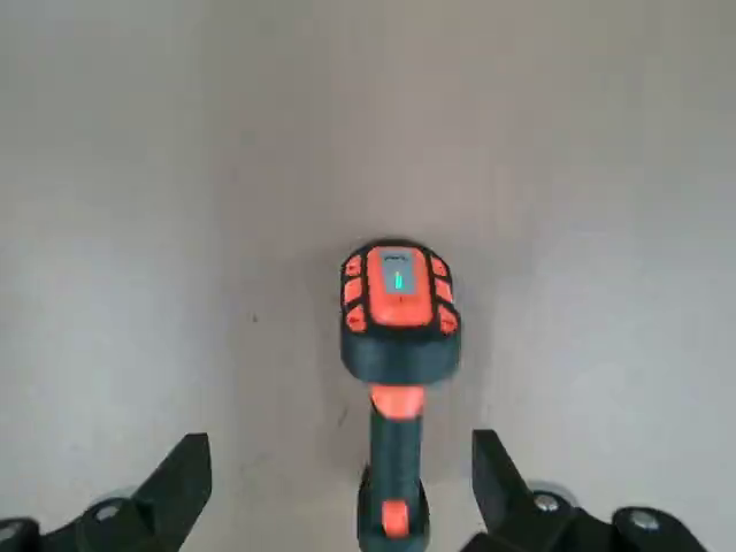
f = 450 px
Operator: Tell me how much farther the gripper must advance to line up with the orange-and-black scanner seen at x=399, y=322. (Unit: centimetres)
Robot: 9.2 cm
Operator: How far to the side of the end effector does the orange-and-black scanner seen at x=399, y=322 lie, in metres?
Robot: right: 0.025 m
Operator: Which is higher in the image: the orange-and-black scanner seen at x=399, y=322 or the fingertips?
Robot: the orange-and-black scanner seen at x=399, y=322
